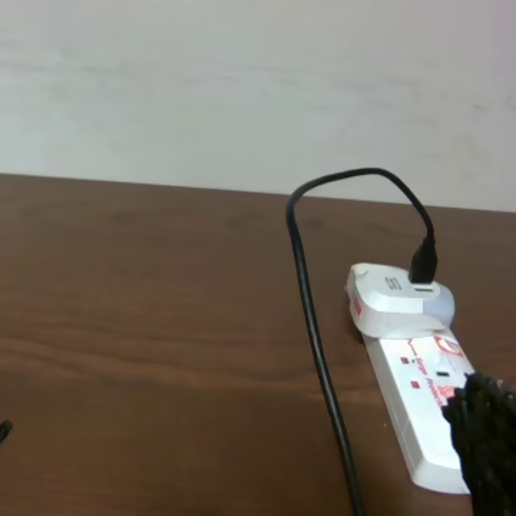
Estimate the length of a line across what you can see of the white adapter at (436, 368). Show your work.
Actual size: about 6.2 cm
Edges: (382, 389), (466, 358)
Apparent size = sqrt((466 - 382)^2 + (389 - 358)^2) = 90 px
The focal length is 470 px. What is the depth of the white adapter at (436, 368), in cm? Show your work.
Distance = focal length * actual size / apparent size = 470 * 6.2 / 90 = 32.4 cm
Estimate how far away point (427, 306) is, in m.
0.33
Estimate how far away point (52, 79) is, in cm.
55.5
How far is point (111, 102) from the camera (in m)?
0.56
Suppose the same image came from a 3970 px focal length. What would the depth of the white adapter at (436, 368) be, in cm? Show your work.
Distance = focal length * actual size / apparent size = 3970 * 6.2 / 90 = 273.5 cm
